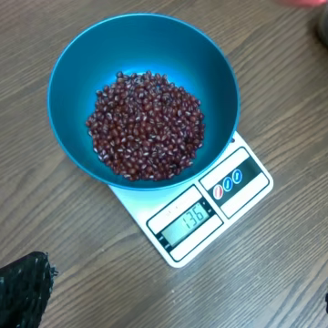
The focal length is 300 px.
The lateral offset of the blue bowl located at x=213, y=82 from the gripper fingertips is 1.8 cm right.
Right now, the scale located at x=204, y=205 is 23.2 cm from the gripper tips.
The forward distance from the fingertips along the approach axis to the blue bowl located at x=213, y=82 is 24.0 cm.
